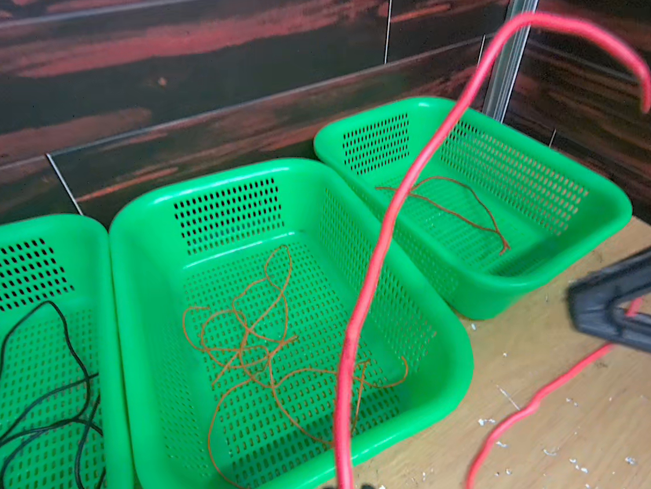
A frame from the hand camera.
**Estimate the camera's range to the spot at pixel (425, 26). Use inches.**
24.4 in.

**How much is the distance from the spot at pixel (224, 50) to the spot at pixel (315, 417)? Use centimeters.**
approx 39.6 cm

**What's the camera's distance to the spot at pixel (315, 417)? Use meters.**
About 0.366 m.

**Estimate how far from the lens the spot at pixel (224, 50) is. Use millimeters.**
The camera is 483 mm from the spot at pixel (224, 50).

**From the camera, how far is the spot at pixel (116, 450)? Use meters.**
The camera is 0.262 m from the spot at pixel (116, 450).

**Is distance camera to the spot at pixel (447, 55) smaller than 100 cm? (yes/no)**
Yes

